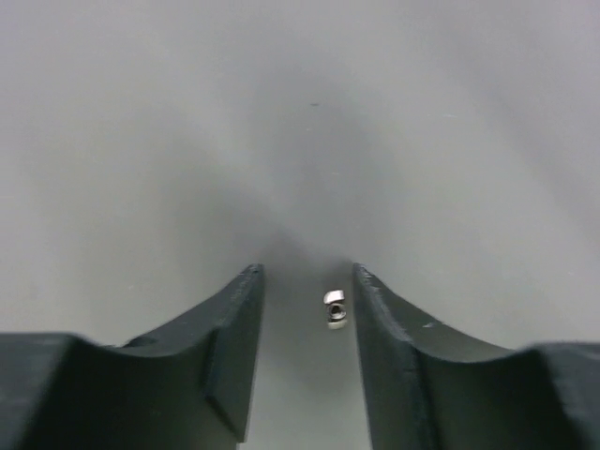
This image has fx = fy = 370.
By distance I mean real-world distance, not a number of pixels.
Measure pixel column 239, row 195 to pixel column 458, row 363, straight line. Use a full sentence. Going straight from pixel column 239, row 195 to pixel column 458, row 363 covers 0.121 m.
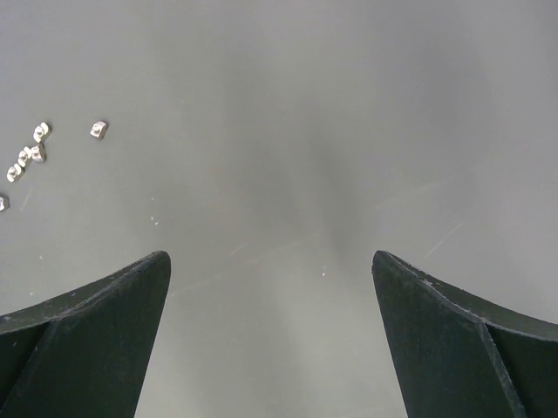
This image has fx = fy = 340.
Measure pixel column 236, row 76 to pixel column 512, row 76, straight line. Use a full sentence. Going straight from pixel column 236, row 76 to pixel column 512, row 76 covers 0.181 m.
